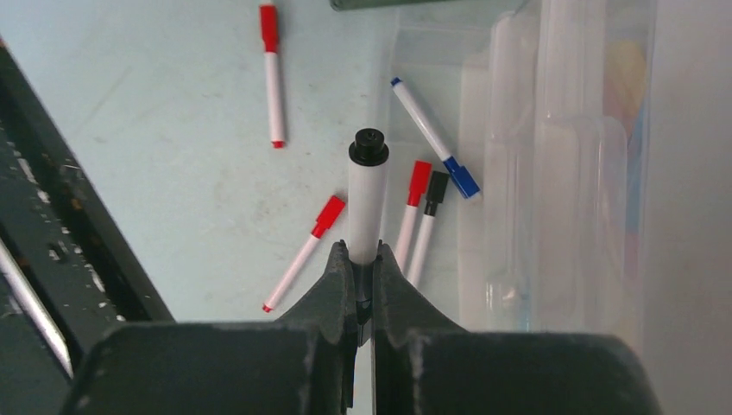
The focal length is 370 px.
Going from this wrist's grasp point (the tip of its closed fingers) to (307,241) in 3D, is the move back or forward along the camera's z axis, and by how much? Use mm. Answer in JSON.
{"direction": "forward", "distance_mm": 140}

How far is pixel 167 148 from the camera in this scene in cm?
28.9

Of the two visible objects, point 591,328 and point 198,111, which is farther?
point 198,111

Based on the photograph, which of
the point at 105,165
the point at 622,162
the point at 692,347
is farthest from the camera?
the point at 105,165

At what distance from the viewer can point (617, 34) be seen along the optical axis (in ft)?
0.510

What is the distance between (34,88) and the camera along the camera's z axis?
11.18 inches

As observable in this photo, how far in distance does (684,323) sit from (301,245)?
0.244 metres

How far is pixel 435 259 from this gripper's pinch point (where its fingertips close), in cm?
16.1

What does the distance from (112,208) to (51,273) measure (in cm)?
7.0

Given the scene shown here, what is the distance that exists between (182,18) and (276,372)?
0.328 m

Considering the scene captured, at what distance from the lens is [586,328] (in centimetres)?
15.6

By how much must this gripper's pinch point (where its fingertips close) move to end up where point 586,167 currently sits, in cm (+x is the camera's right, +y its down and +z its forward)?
(9.1, -3.3, 0.2)

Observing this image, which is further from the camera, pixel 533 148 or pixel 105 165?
pixel 105 165

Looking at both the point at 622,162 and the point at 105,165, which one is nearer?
the point at 622,162

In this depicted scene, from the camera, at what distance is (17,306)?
287 mm

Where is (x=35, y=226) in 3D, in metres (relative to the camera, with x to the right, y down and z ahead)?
(-0.260, 0.014, 0.287)

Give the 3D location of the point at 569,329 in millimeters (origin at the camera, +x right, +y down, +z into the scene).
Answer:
(87, 53, 161)

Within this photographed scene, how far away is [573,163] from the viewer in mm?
155

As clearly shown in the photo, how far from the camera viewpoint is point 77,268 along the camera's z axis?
290 mm

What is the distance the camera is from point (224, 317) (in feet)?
0.976

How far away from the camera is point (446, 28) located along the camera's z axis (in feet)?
0.955

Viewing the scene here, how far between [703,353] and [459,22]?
271mm

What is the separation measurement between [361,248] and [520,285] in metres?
0.136

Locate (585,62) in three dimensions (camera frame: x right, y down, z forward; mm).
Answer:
(92, -62, 157)

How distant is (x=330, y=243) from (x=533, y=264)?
0.548 feet

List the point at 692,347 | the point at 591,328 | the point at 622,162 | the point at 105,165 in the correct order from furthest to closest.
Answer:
the point at 105,165 → the point at 591,328 → the point at 622,162 → the point at 692,347

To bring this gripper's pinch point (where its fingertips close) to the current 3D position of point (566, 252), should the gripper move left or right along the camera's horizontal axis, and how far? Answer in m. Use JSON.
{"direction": "right", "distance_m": 0.087}
